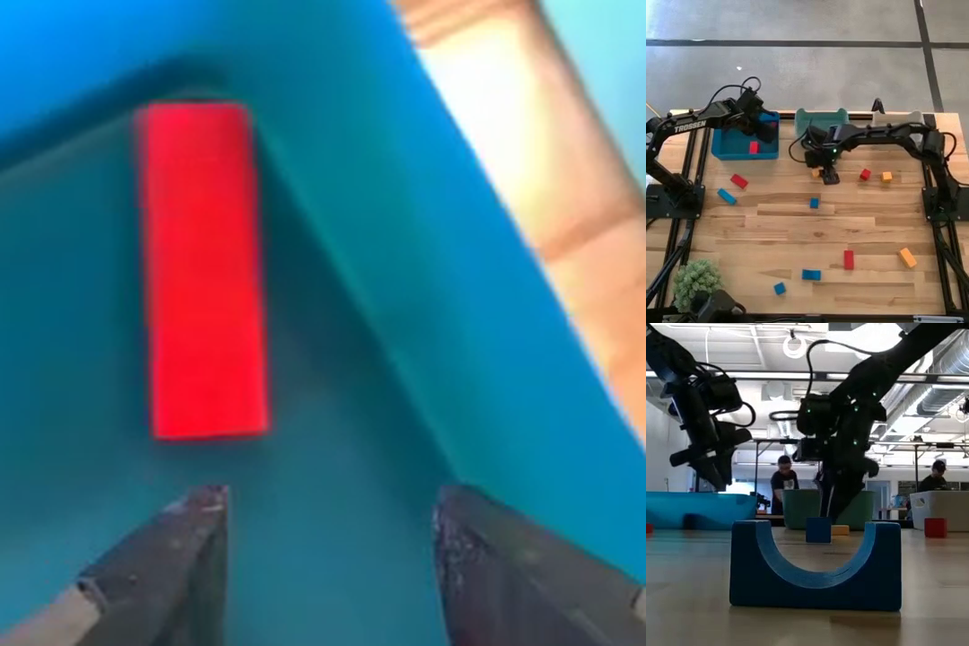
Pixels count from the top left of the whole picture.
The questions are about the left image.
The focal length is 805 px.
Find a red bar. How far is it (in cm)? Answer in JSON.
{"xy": [206, 266], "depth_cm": 17.9}
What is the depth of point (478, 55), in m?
0.213
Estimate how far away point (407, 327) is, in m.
0.192
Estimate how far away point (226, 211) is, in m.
0.180
